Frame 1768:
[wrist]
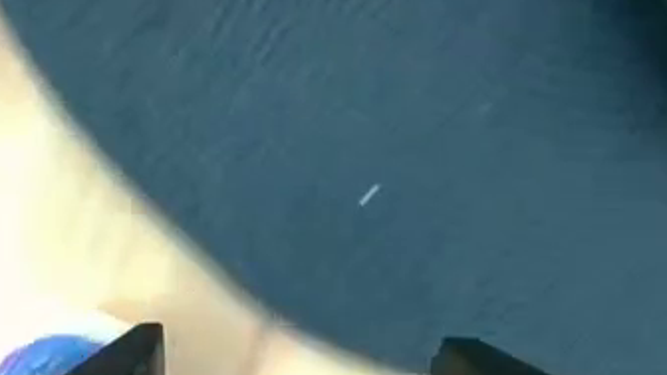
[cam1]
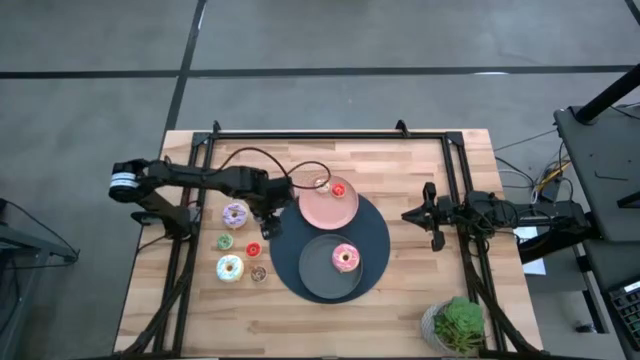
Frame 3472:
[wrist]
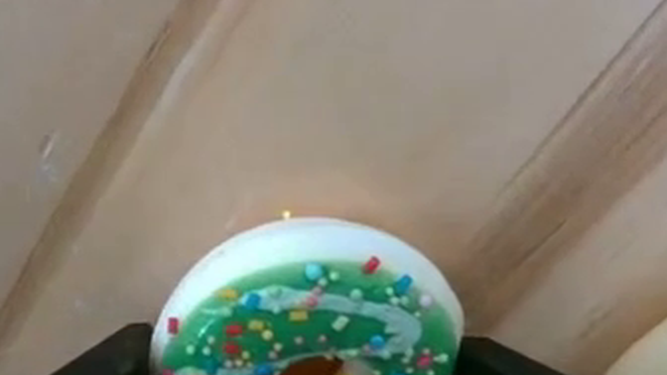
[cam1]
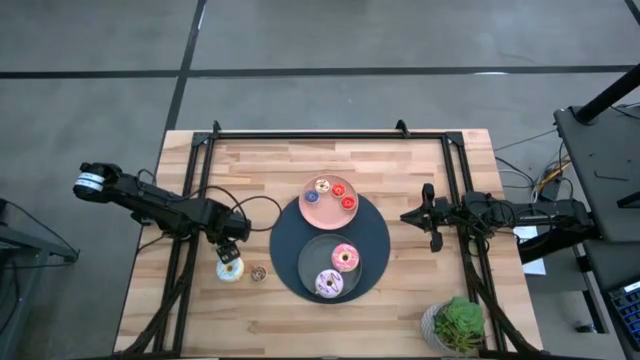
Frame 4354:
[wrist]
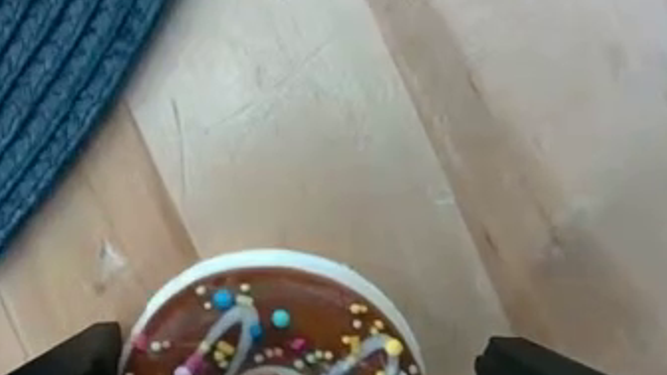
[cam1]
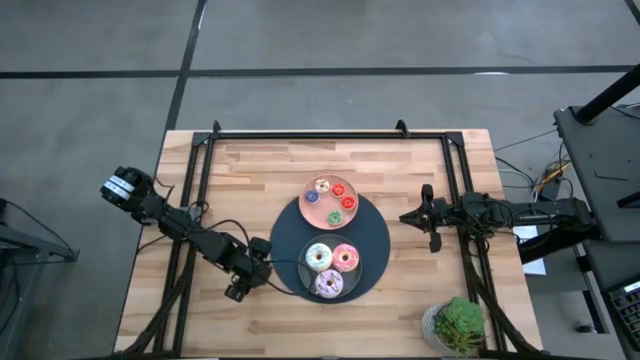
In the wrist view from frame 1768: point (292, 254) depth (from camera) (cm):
17.4
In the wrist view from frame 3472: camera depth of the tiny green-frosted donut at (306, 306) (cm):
9.0
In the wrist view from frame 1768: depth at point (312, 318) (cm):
17.9
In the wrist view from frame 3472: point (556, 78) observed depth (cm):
10.1
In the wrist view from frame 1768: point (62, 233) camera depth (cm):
16.3
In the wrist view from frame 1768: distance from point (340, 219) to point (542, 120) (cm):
6.2
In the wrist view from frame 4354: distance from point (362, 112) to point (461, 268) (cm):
3.1
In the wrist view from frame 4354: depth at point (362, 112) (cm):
11.0
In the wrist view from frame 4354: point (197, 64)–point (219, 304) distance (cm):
4.2
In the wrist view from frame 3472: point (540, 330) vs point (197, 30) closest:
point (197, 30)
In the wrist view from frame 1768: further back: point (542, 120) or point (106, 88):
point (542, 120)
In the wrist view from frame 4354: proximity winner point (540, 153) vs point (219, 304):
point (219, 304)
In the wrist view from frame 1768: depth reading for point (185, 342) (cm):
17.5
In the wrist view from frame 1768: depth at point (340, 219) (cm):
17.7
